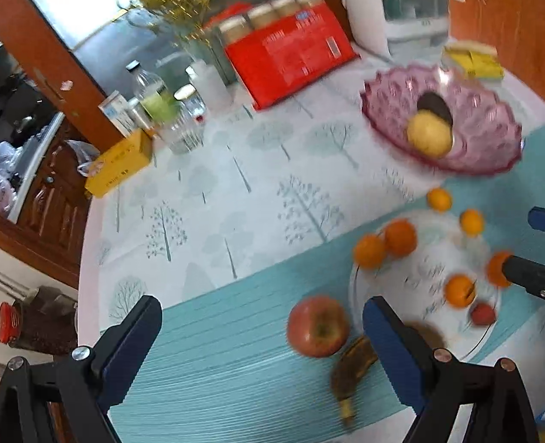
Operator: Distance of the point at (285, 89) from the lens? (in inches)
Robot: ~19in.
Operator: Distance of the point at (355, 237) from the lens? (in inches)
Robot: ~13in.
Operator: Distance of the point at (286, 267) from the lens? (in inches)
Robot: ~13in.
Operator: Distance of the point at (215, 65) from the lens? (in inches)
Robot: ~21in.
Operator: Distance of the point at (286, 21) from the lens? (in inches)
Robot: ~16in.
Operator: Distance of the point at (140, 60) from the lens? (in inches)
Robot: ~20in.
Operator: Camera distance of the point at (359, 149)? (in inches)
Robot: ~16in.
